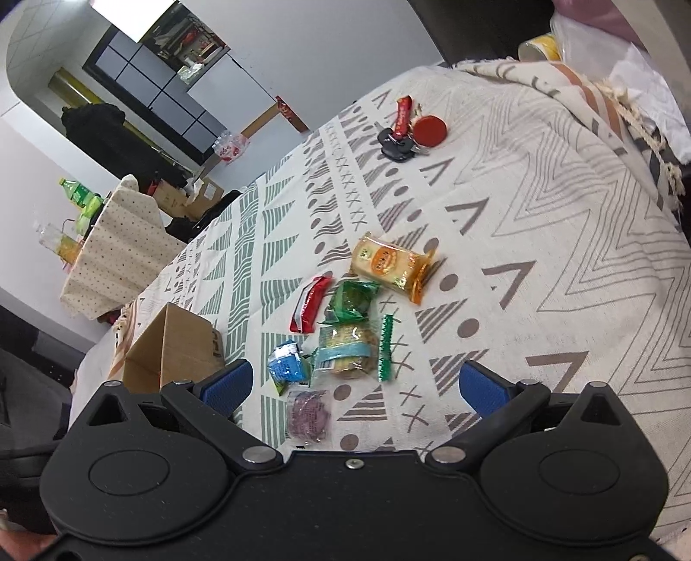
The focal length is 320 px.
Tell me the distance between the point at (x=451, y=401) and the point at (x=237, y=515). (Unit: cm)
20.1
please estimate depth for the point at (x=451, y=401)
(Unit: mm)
214
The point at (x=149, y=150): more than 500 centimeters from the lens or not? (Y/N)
N
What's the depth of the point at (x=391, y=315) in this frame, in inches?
11.3
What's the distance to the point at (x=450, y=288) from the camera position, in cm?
26.0
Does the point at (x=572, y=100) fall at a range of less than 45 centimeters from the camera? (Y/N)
Y
